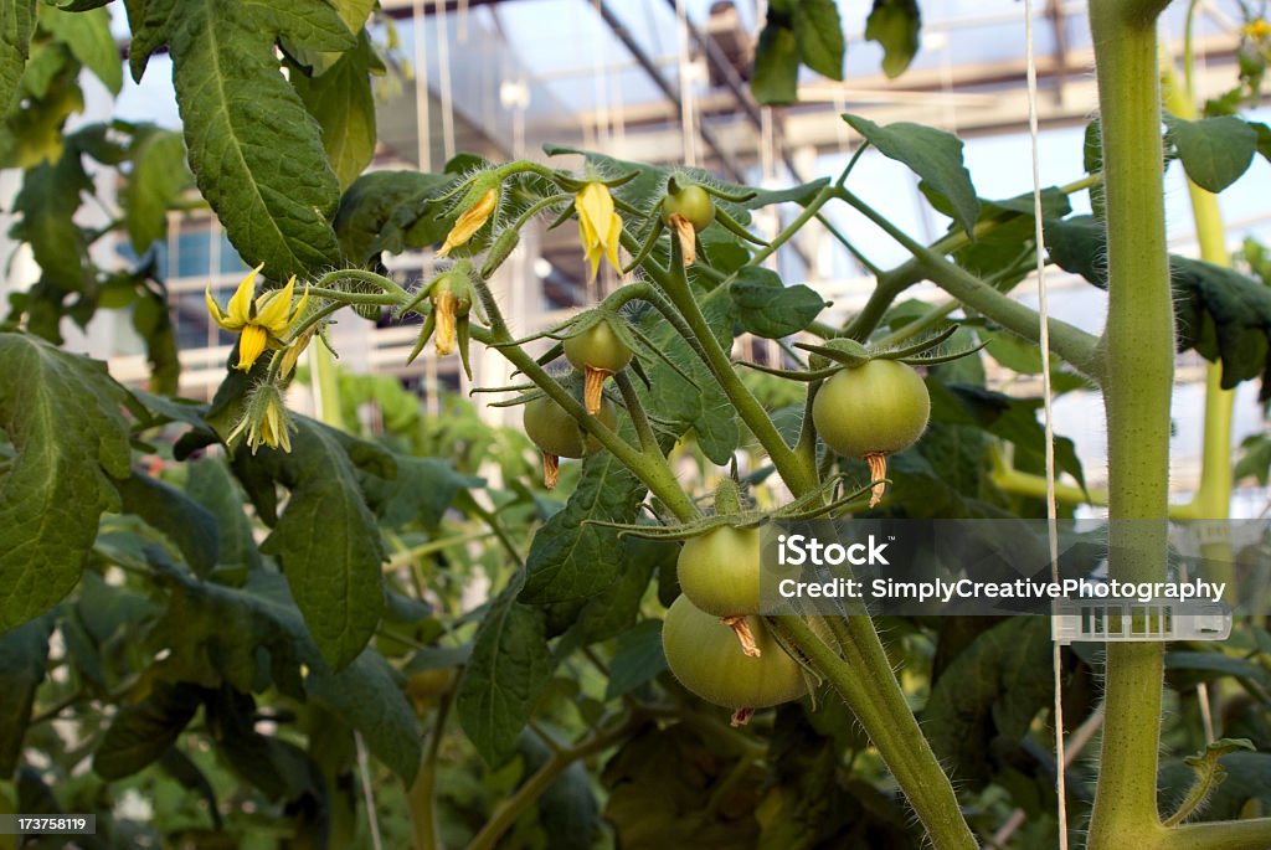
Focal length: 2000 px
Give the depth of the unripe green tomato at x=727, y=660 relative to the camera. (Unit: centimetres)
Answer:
39.1 cm
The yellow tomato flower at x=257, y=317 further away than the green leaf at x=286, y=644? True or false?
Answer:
False
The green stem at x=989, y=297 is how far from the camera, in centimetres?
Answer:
48.9 cm
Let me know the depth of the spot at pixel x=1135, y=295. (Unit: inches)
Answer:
16.7 in
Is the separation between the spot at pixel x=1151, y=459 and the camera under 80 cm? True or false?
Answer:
True
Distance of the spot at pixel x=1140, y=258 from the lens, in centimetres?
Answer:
42.2 cm
